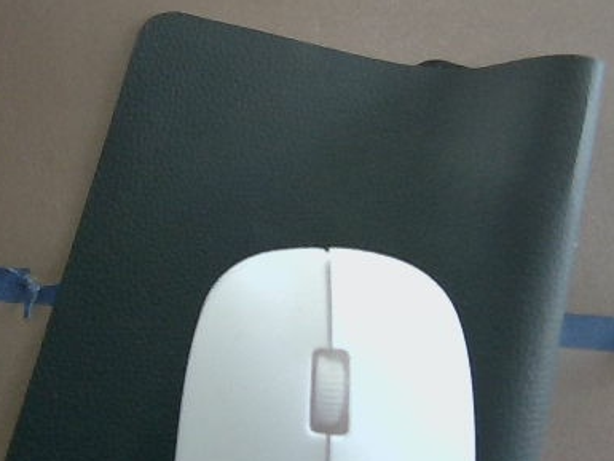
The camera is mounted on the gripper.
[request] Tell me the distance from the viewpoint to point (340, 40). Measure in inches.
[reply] 9.3
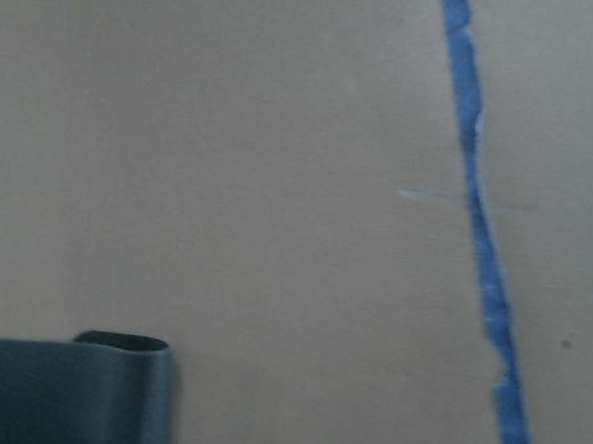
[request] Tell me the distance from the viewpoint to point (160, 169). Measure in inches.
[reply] 9.2
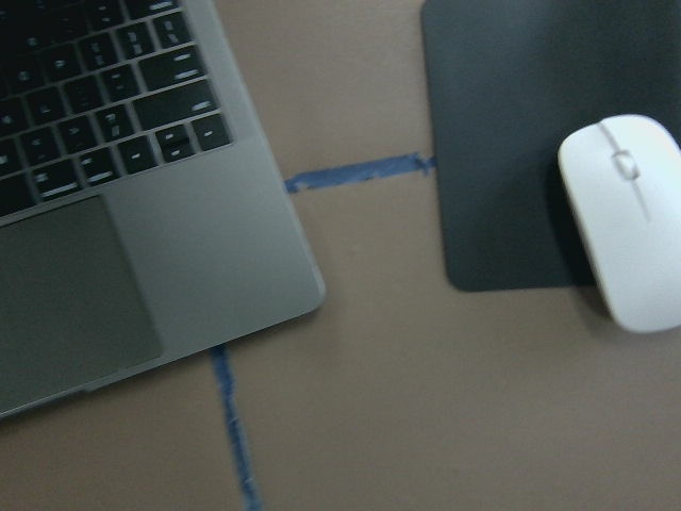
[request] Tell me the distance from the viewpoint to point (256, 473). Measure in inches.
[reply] 10.0
